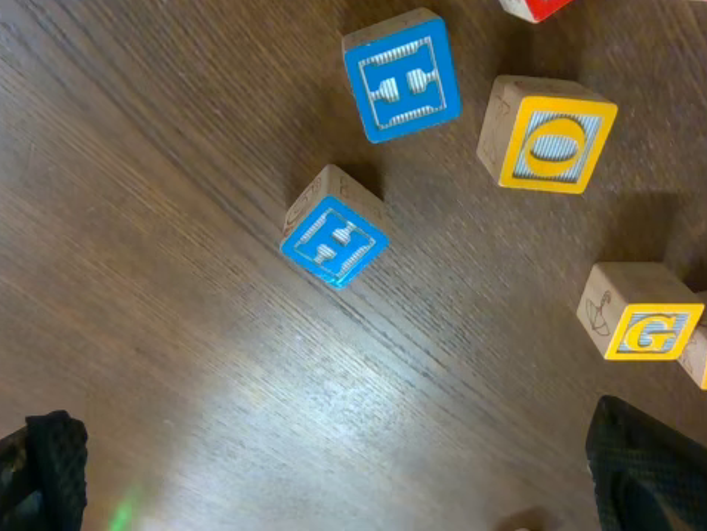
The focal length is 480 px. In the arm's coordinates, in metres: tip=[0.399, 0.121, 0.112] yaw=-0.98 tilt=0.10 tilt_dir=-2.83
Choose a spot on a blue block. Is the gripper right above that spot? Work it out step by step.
Blue block: pixel (336, 241)
Spot straight below the gripper: (327, 227)
Error right in the picture ≈ 0.003 m
Error up in the picture ≈ -0.006 m
Picture right, in the arm's axes = (cos(yaw), sin(yaw)) = (cos(-0.98), sin(-0.98)) = (0.557, -0.830)
Picture up, in the arm's axes = (-sin(yaw), cos(yaw)) = (0.830, 0.557)
Move = error right × picture right + error up × picture up = 0.003 × (0.557, -0.830) + (-0.006) × (0.830, 0.557) = (-0.003, -0.006) m
New position = tip + move = (0.399, 0.121) + (-0.003, -0.006) = (0.396, 0.115) m
Length of the move = √((-0.003)² + (-0.006)²) = 0.007 m
Lined up (within 0.02 m)? 0.007 < 0.02, so yes
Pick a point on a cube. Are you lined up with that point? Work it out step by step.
Cube: pixel (638, 308)
Spot straight below the gripper: (327, 227)
Error right in the picture ≈ 0.122 m
Error up in the picture ≈ -0.033 m
Picture right, in the arm's axes = (cos(yaw), sin(yaw)) = (cos(-0.98), sin(-0.98)) = (0.557, -0.830)
Picture up, in the arm's axes = (-sin(yaw), cos(yaw)) = (0.830, 0.557)
Move = error right × picture right + error up × picture up = 0.122 × (0.557, -0.830) + (-0.033) × (0.830, 0.557) = (0.041, -0.120) m
New position = tip + move = (0.399, 0.121) + (0.041, -0.120) = (0.440, 0.001) m
Length of the move = √(0.041² + (-0.120)²) = 0.127 m
Lined up (within 0.02 m)? 0.127 ≥ 0.02, so no
